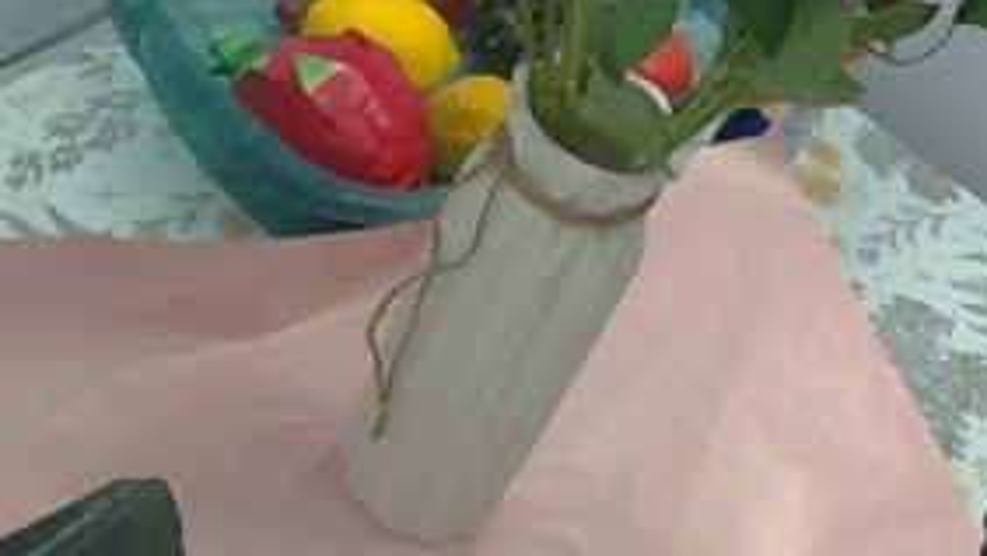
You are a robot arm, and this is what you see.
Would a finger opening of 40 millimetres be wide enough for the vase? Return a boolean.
False
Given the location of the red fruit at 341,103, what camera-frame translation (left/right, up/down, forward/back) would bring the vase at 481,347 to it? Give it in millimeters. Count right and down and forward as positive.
[-80, -121, 133]
